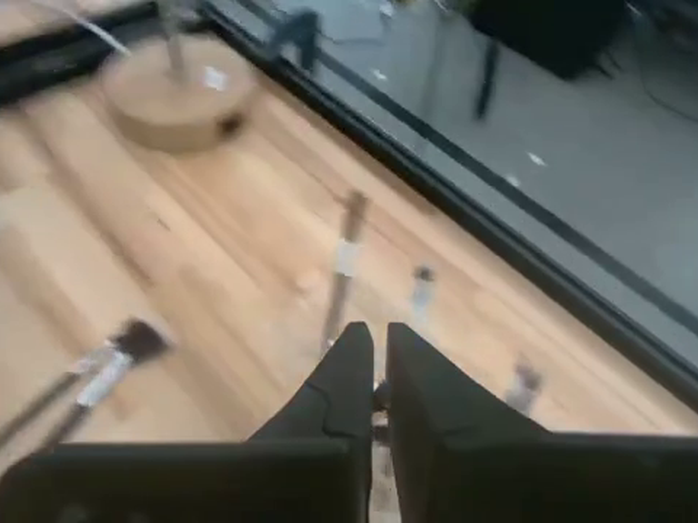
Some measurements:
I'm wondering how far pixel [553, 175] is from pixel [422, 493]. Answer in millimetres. approx. 1876 millimetres
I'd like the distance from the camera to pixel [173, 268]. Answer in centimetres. approx. 36.7 centimetres
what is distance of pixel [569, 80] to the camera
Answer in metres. approx. 2.123 metres
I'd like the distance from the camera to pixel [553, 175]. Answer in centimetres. approx. 176.0 centimetres
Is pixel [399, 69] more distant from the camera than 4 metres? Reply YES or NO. NO
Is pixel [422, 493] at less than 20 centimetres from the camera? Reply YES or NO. YES
